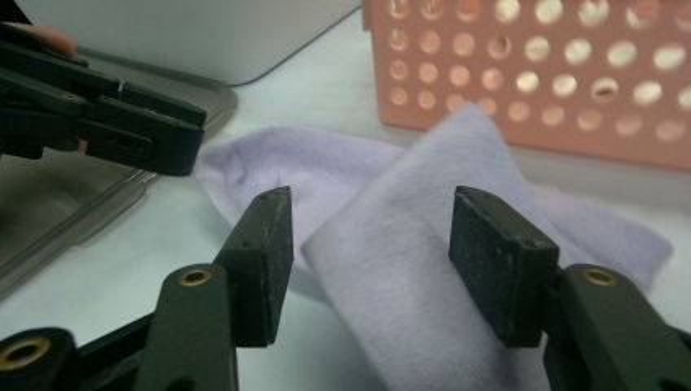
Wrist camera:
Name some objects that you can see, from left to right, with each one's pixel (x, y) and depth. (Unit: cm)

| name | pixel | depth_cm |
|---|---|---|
| gray plastic tray | [51, 204] | 18.8 |
| white plastic container | [227, 41] | 23.5 |
| pink perforated plastic basket | [611, 79] | 14.4 |

